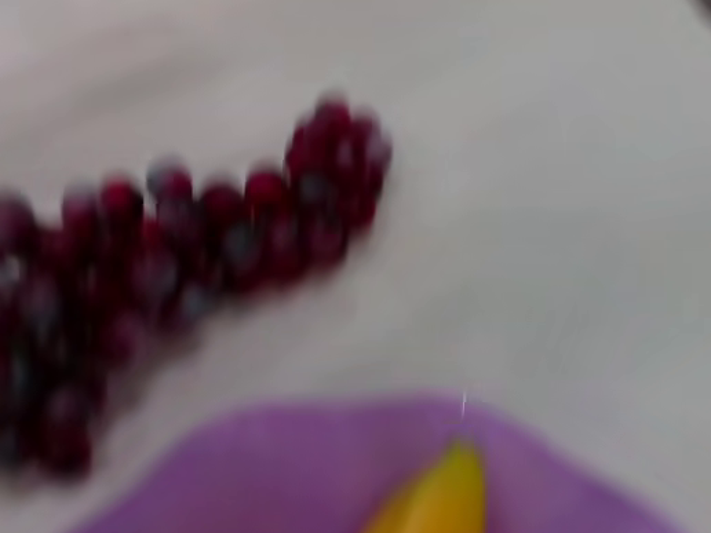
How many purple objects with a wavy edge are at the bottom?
One
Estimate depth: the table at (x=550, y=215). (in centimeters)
38.4
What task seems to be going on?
The robot seems to be handling or sorting fruit on a pale surface.
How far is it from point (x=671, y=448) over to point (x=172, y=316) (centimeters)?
19.3
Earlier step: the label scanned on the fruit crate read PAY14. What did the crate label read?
The crate label read PAY14.
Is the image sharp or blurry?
Blurry
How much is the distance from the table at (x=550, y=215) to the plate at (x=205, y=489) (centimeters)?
21.6
